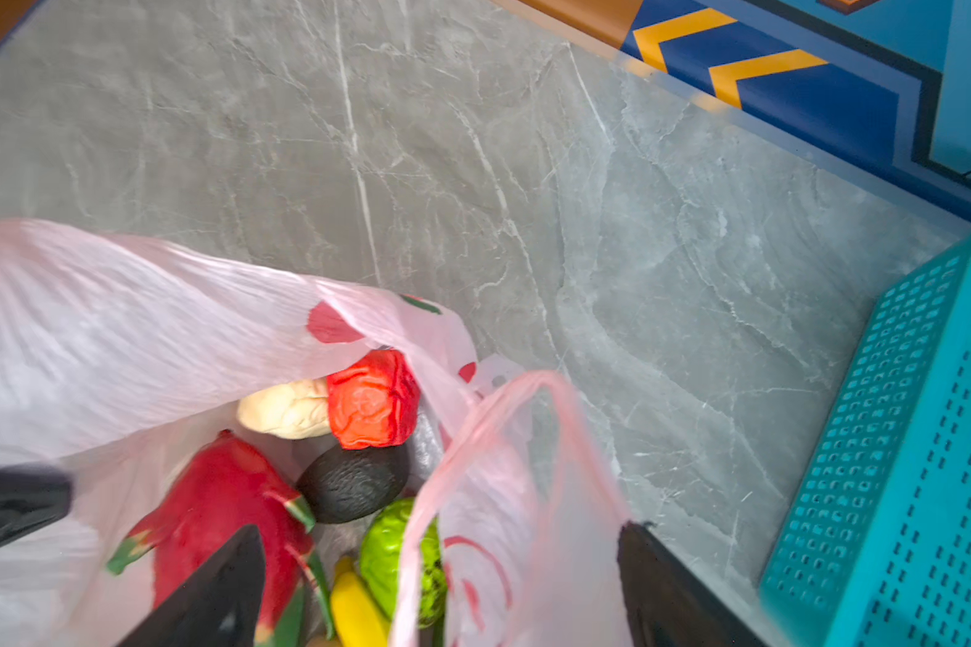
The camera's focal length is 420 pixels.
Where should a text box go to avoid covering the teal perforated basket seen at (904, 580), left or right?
Left
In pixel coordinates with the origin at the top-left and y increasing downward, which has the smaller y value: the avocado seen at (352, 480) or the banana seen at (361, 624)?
The avocado
